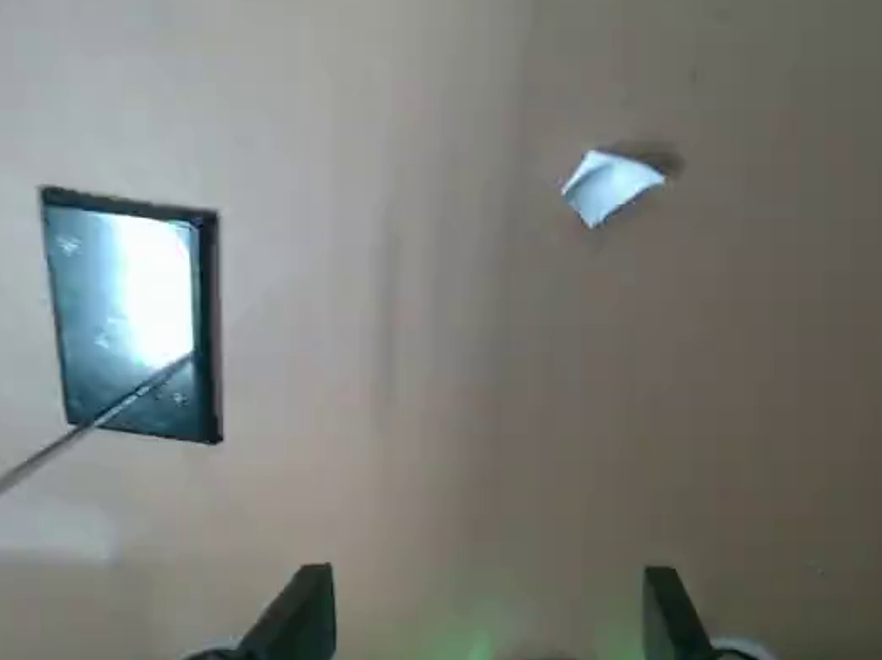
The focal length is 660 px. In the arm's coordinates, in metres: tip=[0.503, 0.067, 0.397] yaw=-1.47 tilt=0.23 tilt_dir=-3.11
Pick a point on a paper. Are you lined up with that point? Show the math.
Paper: pixel (607, 179)
Spot straight below the gripper: (528, 258)
Error right in the picture: about 0.061 m
Error up in the picture: about 0.062 m
Picture right, in the arm's axes = (cos(yaw), sin(yaw)) = (cos(-1.47), sin(-1.47)) = (0.101, -0.995)
Picture up, in the arm's axes = (-sin(yaw), cos(yaw)) = (0.995, 0.101)
Move = error right * picture right + error up * picture up = 0.061 * (0.101, -0.995) + 0.062 * (0.995, 0.101) = (0.068, -0.054) m
New position = tip + move = (0.503, 0.067) + (0.068, -0.054) = (0.571, 0.013) m
Length of the move = sqrt(0.068^2 + (-0.054)^2) = 0.087 m
Lined up (within 0.02 m)? 0.087 >= 0.02, so no
